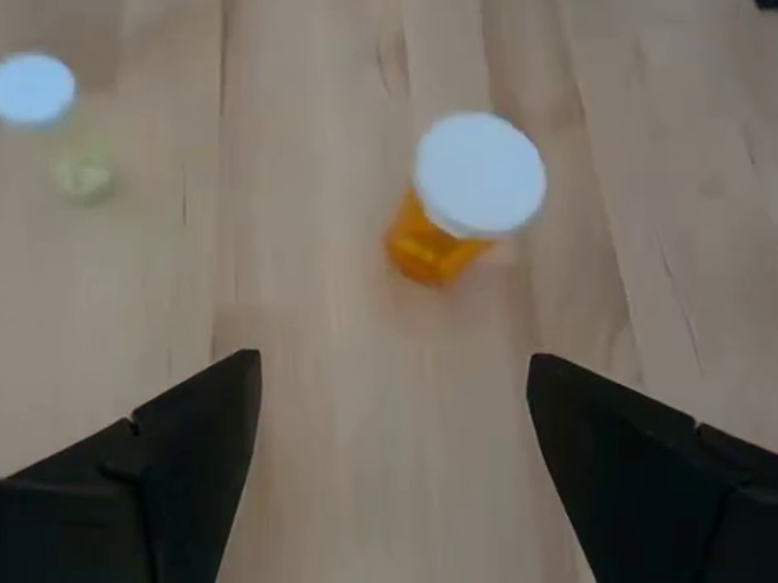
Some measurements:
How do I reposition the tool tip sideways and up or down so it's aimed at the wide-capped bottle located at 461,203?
0.023 m to the right, 0.022 m up
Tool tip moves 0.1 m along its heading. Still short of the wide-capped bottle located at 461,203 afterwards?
no
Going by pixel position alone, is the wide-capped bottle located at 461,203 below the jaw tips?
no
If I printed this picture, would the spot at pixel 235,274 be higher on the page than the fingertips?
yes
